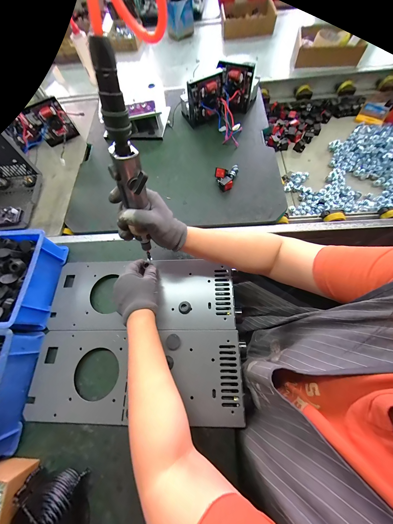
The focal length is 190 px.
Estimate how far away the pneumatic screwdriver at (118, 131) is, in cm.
26.0
